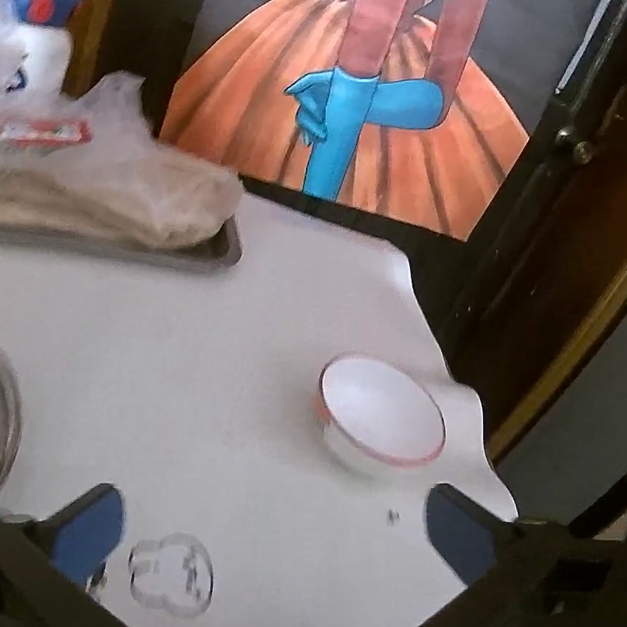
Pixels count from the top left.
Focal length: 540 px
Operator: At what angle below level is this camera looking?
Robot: Around 32°
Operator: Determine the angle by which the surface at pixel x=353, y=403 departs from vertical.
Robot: Around 56°
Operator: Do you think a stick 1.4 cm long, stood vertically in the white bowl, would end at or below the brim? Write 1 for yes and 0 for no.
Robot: 1
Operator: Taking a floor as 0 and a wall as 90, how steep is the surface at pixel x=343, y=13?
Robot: Around 90°
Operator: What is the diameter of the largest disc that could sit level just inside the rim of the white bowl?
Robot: Around 8.2 cm
